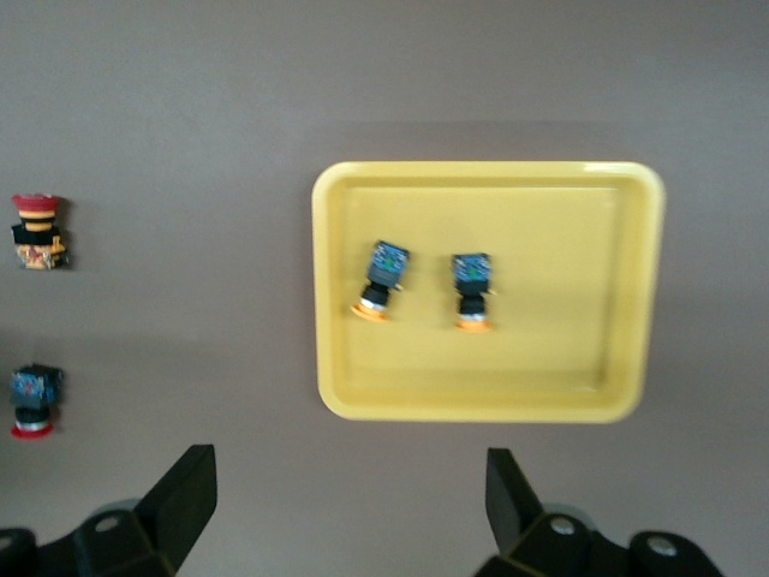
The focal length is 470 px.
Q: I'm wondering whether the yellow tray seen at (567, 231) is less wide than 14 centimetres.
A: no
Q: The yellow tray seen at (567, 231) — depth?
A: 47.2 centimetres
